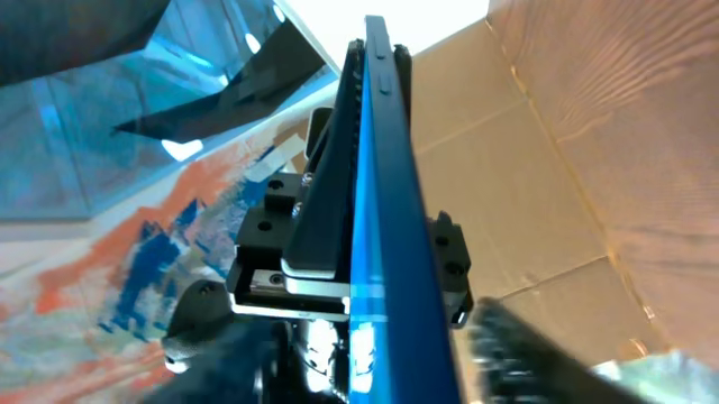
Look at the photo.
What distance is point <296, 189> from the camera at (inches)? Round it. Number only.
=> 7
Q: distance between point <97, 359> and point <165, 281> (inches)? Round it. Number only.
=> 12
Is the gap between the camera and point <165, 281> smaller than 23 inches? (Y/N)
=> N
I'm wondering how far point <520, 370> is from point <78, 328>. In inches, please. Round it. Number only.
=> 51
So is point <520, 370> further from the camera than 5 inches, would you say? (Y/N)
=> N
